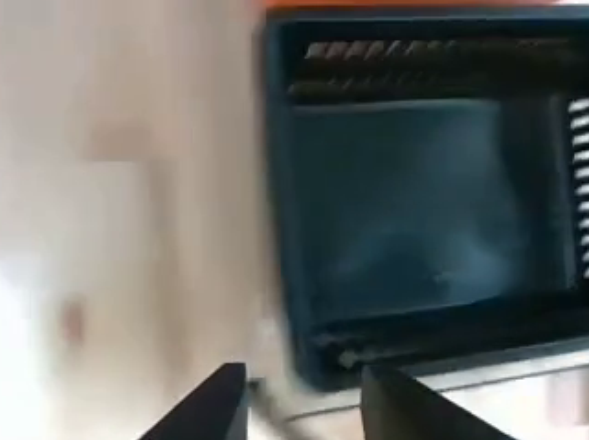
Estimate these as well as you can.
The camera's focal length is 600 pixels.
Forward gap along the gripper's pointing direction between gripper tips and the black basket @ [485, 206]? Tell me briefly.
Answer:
Roughly 17.1 centimetres ahead of the tips.
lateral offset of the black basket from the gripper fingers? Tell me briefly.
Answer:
Maybe 9.2 centimetres to the right.
